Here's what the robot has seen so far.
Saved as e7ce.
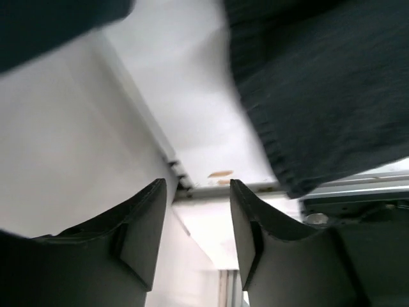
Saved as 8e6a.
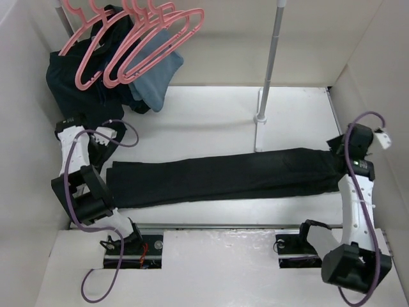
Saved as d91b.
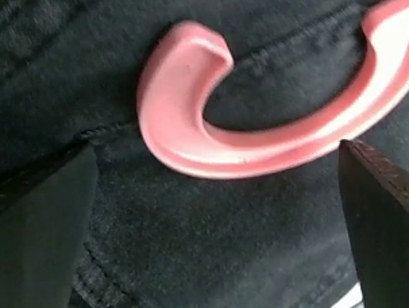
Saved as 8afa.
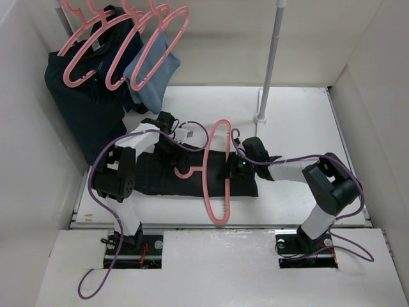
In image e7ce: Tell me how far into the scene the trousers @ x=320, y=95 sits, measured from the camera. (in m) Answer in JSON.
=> {"result_m": 0.215}
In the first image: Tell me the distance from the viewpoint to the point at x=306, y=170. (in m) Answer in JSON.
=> {"result_m": 0.272}
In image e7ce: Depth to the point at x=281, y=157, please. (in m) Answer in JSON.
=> {"result_m": 0.269}
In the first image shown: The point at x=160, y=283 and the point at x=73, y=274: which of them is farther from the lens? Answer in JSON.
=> {"result": "point at x=160, y=283"}
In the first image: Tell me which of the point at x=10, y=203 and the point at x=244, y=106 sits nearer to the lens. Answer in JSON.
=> {"result": "point at x=10, y=203"}
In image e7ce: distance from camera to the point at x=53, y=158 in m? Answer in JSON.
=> {"result_m": 0.208}
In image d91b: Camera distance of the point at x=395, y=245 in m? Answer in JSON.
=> {"result_m": 0.100}
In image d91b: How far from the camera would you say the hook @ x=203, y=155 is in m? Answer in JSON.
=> {"result_m": 0.134}
